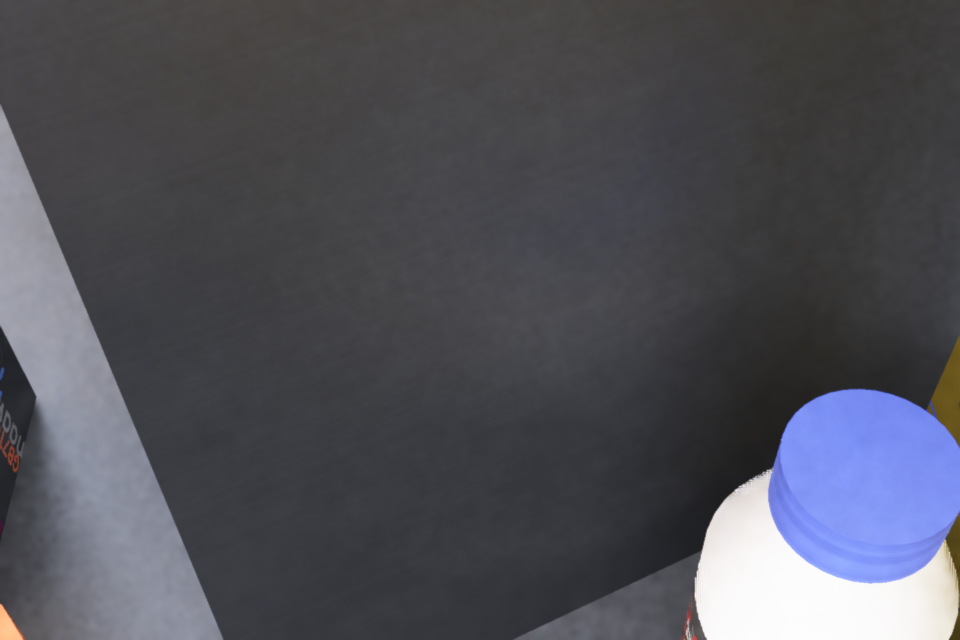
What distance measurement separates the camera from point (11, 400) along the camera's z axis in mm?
348

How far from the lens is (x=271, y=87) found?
158 mm

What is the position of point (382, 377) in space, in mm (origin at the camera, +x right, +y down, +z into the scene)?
(-16, 10, 213)

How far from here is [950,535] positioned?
24.8cm

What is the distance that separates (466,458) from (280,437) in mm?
45

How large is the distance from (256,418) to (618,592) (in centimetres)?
15.0

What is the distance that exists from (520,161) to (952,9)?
0.082 metres

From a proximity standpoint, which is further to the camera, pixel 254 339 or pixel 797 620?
pixel 797 620

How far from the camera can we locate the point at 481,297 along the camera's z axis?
209mm

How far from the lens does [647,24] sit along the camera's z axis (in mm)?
181

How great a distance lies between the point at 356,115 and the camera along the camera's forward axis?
0.551ft

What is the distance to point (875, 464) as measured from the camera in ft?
0.674

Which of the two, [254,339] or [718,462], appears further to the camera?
[718,462]

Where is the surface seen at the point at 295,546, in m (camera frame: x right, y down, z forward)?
(-0.035, 0.043, 0.238)

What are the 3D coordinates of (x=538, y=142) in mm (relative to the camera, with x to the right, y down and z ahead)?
(9, -27, 188)

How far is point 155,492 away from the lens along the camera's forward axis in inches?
13.64

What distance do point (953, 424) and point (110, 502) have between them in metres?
0.220

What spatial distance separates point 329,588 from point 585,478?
6.0 cm

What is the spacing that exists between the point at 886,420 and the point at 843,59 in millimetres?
61

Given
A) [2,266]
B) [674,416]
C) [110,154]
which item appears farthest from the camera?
[2,266]

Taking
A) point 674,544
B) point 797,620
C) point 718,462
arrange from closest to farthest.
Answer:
point 797,620, point 718,462, point 674,544

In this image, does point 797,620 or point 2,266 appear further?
point 2,266

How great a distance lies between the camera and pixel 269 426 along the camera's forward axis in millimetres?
208
